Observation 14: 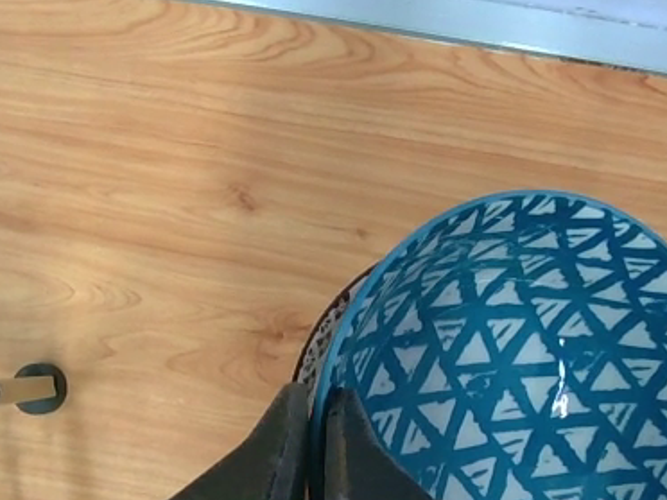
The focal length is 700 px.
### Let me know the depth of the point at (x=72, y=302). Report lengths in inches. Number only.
12.9

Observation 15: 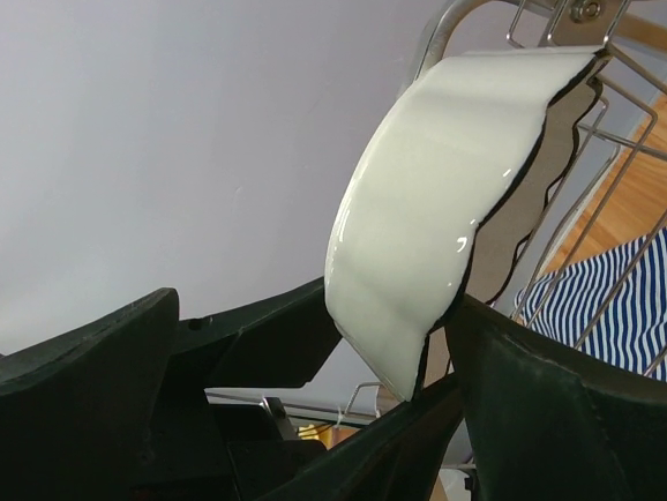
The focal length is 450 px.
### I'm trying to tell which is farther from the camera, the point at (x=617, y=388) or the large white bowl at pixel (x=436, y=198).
large white bowl at pixel (x=436, y=198)

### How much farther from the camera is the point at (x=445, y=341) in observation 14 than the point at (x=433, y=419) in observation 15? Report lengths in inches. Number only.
1.9

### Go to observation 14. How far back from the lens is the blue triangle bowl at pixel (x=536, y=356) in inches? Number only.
7.6

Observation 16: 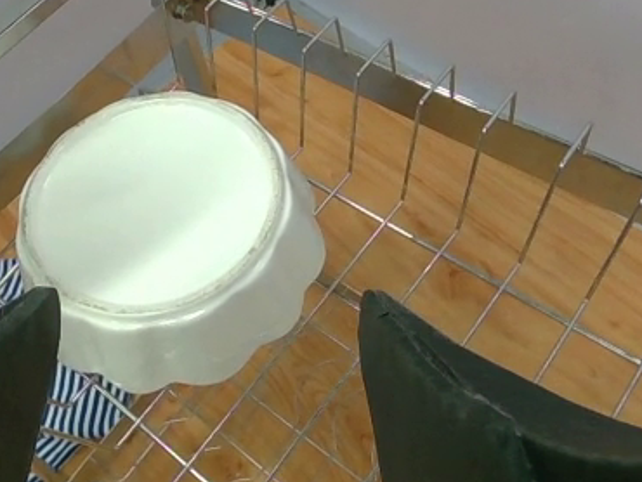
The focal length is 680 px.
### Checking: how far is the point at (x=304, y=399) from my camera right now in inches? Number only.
24.4

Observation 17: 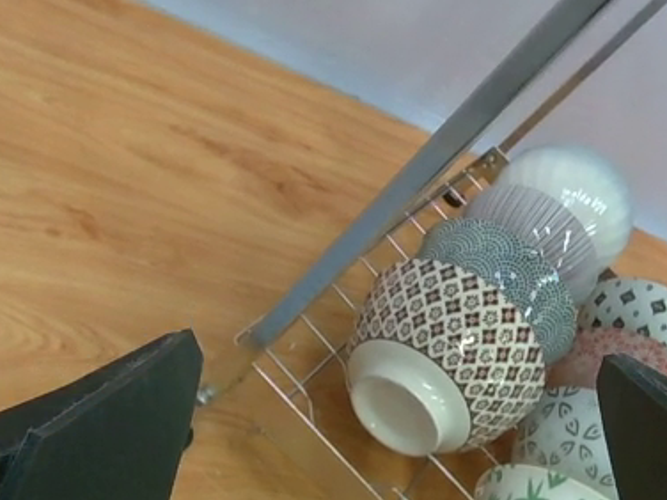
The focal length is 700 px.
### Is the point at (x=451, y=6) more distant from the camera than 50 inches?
no

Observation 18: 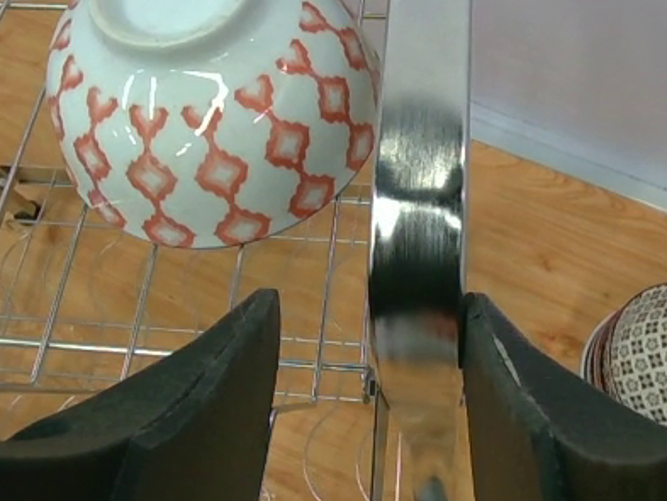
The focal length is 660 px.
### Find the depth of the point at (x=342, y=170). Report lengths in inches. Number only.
8.5

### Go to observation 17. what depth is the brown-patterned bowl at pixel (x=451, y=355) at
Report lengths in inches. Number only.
13.0

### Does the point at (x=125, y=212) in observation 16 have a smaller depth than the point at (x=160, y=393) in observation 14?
yes

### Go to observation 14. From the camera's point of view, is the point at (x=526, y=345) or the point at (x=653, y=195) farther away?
point at (x=653, y=195)

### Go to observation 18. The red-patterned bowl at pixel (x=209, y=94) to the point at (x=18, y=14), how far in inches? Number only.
26.2

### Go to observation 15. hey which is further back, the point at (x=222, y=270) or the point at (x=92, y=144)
point at (x=222, y=270)

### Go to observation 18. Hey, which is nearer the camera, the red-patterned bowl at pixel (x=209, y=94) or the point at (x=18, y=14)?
red-patterned bowl at pixel (x=209, y=94)

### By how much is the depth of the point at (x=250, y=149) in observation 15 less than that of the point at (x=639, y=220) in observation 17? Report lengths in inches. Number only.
11.6

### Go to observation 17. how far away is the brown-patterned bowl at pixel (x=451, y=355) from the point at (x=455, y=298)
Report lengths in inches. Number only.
1.2

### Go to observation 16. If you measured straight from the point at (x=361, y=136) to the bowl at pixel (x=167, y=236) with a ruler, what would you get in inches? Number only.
20.9

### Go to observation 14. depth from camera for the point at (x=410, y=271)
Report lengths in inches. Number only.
6.8

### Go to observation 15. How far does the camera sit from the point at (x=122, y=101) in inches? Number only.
22.0

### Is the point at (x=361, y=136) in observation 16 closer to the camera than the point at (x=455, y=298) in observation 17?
no

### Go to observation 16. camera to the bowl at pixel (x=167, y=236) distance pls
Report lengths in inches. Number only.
10.3

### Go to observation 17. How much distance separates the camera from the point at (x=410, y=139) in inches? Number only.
27.1

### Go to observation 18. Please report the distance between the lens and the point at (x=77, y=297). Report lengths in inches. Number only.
23.5

